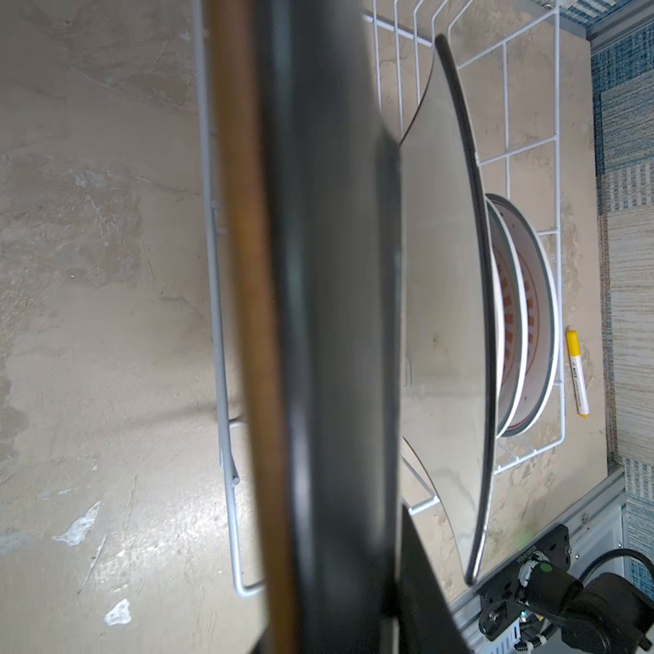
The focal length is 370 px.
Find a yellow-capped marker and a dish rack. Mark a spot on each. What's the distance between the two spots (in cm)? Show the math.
Yellow-capped marker: at (571, 334), depth ≈ 57.5 cm
Dish rack: at (510, 459), depth ≈ 51.6 cm
Gap across the image ≈ 20.2 cm
Depth gap = 57.5 − 51.6 = 5.9 cm
Straight-line distance = √(gap across the image² + depth gap²) = √(20.2² + 5.9²) = 21.0 cm
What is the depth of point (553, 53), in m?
0.547
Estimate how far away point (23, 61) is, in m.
0.236
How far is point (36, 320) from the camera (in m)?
0.241
